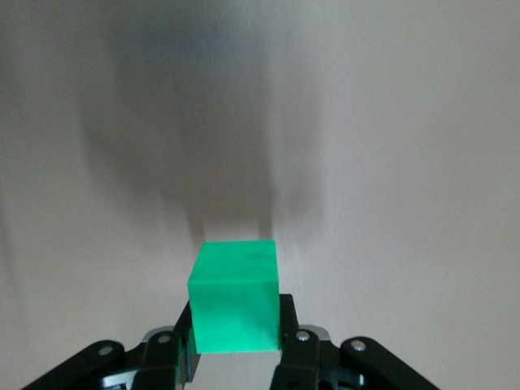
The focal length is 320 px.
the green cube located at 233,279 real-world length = 0.05 m.
